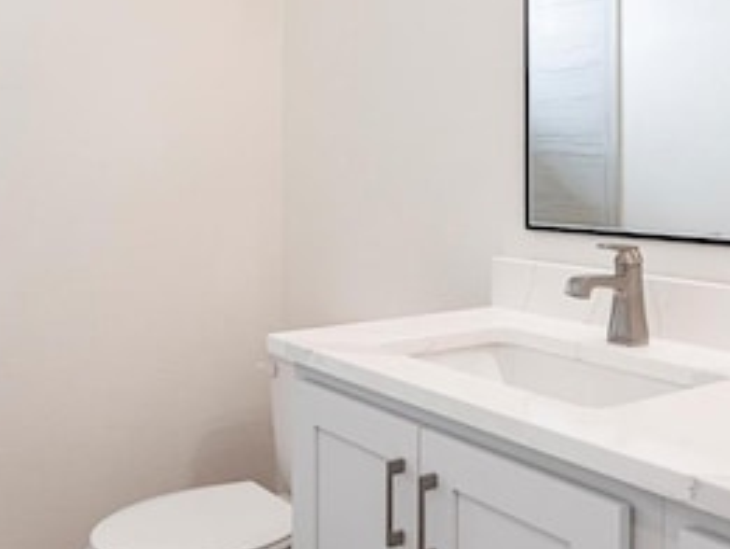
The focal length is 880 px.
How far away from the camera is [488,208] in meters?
1.92

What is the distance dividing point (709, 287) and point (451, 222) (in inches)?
24.4

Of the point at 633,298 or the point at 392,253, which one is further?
the point at 392,253

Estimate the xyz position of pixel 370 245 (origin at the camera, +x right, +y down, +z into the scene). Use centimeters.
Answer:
(1, -8, 223)

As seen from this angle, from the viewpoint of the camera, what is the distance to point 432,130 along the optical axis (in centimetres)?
204

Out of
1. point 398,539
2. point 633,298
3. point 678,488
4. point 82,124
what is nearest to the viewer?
point 678,488

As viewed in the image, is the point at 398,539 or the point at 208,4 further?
the point at 208,4

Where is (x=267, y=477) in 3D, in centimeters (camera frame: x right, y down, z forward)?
(-29, 57, 260)

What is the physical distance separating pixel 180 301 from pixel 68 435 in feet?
1.47

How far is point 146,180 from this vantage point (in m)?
2.28

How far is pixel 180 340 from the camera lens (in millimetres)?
2394

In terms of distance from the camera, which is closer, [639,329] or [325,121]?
[639,329]

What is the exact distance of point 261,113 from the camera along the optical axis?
248 cm

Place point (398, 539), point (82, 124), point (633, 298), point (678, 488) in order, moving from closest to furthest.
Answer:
point (678, 488) → point (398, 539) → point (633, 298) → point (82, 124)

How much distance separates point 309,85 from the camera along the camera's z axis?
7.84 feet

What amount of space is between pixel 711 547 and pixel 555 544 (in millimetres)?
205

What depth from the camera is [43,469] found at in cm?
219

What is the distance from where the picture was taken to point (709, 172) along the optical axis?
155 centimetres

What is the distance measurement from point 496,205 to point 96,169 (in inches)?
40.1

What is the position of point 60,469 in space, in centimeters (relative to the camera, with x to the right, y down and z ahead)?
(-78, 49, 221)

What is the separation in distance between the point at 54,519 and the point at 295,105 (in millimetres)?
1262

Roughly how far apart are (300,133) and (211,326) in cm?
60

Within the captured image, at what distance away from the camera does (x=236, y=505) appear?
199 cm
